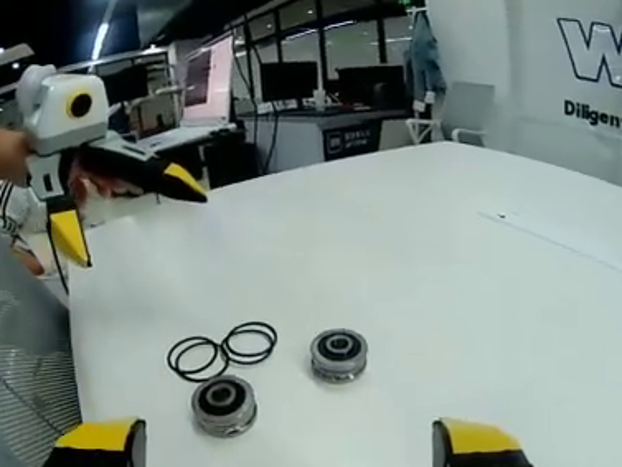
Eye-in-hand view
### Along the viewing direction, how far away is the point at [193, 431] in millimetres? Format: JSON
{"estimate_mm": 193}

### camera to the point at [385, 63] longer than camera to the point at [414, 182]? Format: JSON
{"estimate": true}

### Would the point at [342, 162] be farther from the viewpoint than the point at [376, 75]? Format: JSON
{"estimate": false}

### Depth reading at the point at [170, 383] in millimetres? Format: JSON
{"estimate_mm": 234}

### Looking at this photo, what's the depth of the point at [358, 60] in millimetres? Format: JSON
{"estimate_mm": 3382}

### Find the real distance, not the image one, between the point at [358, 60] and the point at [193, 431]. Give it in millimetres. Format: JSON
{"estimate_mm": 3796}

